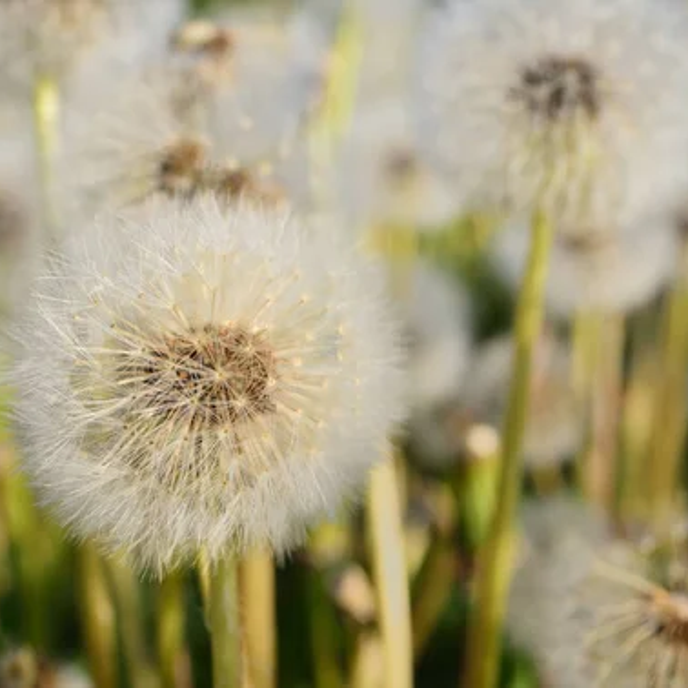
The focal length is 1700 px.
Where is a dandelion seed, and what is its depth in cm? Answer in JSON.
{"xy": [204, 379], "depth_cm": 19.7}
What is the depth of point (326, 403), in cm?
20.5
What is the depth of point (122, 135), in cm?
24.2
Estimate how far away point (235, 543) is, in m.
0.196
